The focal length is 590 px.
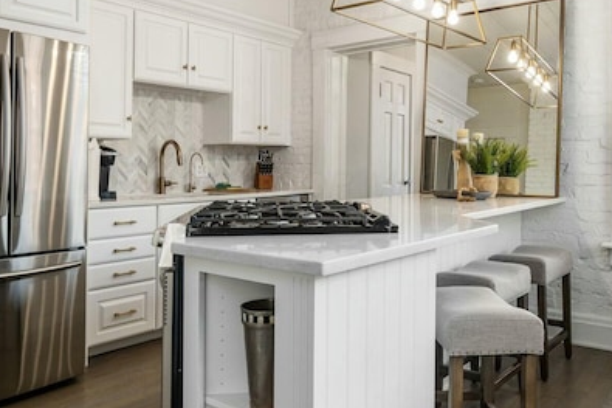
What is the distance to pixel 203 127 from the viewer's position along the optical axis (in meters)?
4.80

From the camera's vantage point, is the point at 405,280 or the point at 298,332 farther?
the point at 405,280

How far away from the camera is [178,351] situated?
168 cm

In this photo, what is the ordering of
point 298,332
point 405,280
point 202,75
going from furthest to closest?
point 202,75 → point 405,280 → point 298,332

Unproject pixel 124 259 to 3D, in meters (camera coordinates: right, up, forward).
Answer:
(-1.10, -0.34, 3.66)

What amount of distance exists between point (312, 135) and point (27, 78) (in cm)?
259

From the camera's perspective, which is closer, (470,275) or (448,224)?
(448,224)

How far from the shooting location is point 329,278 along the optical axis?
4.61 ft

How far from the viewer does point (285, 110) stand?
509 centimetres

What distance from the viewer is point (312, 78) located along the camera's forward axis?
198 inches

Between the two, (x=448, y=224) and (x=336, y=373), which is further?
(x=448, y=224)

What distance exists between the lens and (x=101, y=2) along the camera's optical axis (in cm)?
373

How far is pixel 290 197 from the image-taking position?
4839 millimetres

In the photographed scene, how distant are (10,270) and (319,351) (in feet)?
6.67

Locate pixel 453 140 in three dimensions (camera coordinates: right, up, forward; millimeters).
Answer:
(1071, 462, 4181)

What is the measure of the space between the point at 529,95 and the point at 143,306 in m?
2.81

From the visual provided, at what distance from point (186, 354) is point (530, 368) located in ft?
3.72

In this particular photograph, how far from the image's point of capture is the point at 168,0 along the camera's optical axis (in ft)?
13.3

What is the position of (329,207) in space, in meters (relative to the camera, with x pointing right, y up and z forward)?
(0.09, -0.01, 2.19)

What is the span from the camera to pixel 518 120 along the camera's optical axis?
3758 mm

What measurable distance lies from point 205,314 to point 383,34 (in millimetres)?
3413

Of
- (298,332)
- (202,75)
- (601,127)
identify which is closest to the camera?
(298,332)

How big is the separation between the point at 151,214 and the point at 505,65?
2.49 meters
